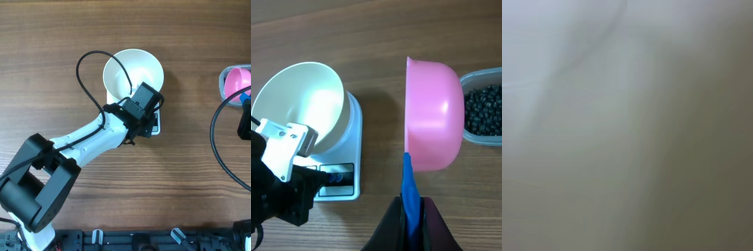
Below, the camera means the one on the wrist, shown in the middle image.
Seen from the camera, pixel (x=284, y=77) lies at a depth of 0.428 metres.
The scale at (x=343, y=177) sits 0.407 metres from the camera.
Of the two, pixel (x=277, y=36) and the pink scoop at (x=432, y=114), the farther is pixel (x=277, y=36).
As the crow flies, the scale at (x=343, y=177) to pixel (x=358, y=184) is 0.030 metres.
Seen from the camera, pixel (x=457, y=74) lies at a depth of 0.423 metres.
